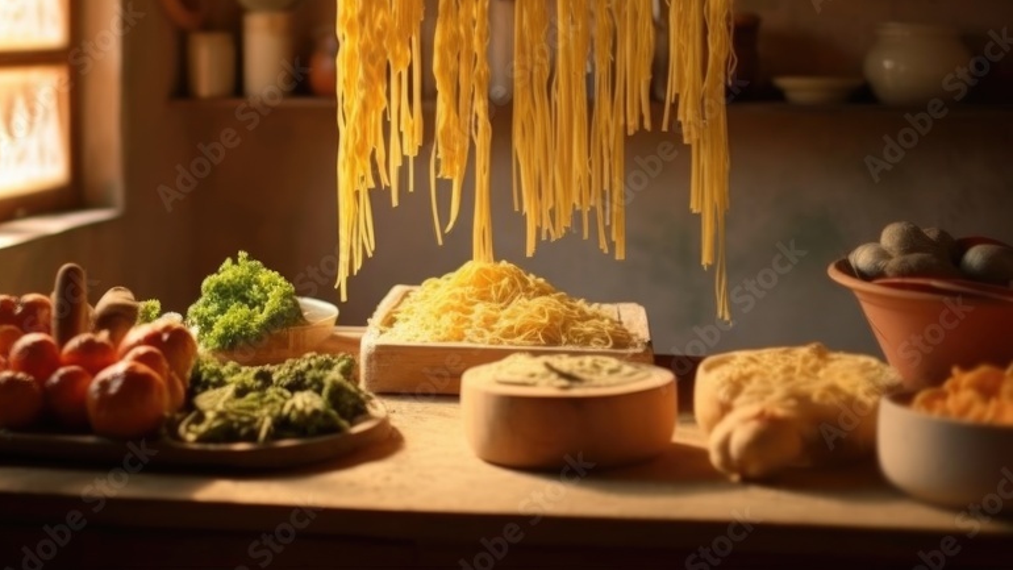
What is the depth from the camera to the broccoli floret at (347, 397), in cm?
225.0
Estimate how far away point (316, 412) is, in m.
2.166
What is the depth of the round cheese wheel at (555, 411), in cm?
209.2
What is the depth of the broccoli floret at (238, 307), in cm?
272.3
